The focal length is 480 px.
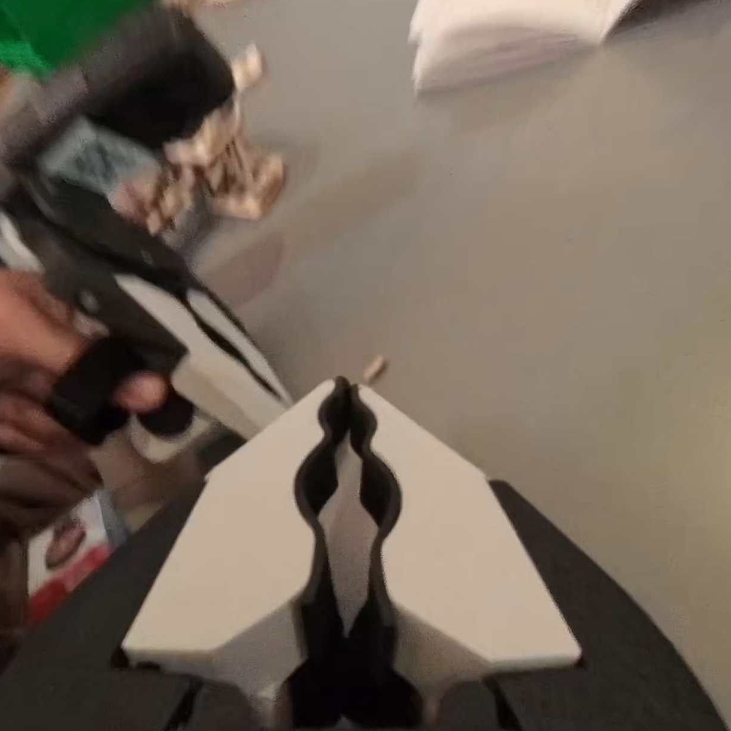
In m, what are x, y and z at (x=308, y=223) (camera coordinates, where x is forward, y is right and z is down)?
(0.288, -0.033, -0.075)

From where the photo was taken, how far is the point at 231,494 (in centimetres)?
8.9

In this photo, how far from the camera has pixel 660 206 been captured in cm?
19.2

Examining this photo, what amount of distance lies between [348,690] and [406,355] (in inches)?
5.29

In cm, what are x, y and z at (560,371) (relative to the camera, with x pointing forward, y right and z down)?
(17.9, 7.1, 0.5)

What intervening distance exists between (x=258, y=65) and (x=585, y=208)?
29.0cm

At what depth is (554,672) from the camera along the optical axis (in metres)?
0.058

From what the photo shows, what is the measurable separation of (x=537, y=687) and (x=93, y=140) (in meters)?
0.241

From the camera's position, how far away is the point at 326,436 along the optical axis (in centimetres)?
10.6

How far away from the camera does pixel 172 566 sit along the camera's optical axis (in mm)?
72

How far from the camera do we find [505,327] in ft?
0.649

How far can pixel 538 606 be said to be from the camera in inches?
2.61

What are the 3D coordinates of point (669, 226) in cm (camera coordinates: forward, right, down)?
(18.7, 10.9, -4.7)

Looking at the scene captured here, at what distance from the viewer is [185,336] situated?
18.9 cm

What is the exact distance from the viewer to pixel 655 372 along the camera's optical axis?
16.4 cm
